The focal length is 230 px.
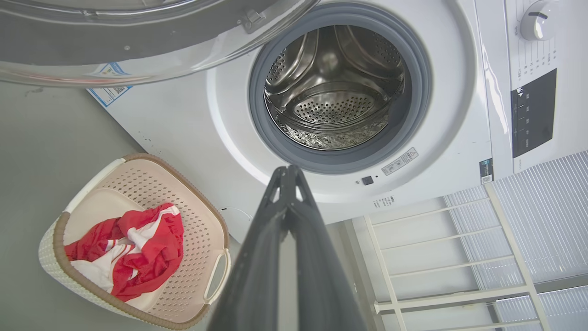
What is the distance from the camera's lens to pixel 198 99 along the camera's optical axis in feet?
1.478

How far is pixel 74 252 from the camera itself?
0.360 metres

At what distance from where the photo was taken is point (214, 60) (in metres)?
0.234

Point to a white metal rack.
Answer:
(460, 257)

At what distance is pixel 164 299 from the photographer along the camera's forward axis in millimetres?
460

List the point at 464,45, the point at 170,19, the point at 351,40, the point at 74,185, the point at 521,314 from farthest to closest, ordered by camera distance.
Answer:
the point at 521,314 > the point at 351,40 > the point at 74,185 > the point at 464,45 > the point at 170,19

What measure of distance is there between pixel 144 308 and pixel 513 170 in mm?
819

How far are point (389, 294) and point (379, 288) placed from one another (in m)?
0.092

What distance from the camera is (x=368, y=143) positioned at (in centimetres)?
51.8

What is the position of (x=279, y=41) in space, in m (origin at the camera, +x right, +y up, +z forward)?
(-0.022, 0.201, 0.387)

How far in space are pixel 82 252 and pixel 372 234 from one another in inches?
80.29

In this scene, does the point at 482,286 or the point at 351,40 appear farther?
the point at 482,286

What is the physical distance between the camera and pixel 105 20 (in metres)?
0.215

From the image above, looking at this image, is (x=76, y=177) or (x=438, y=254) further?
(x=438, y=254)

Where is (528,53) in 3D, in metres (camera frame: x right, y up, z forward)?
(0.383, 0.171, 0.341)

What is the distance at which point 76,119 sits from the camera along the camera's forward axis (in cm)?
46.8

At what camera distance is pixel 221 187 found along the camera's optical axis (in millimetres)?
591

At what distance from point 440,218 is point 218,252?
189.5 cm
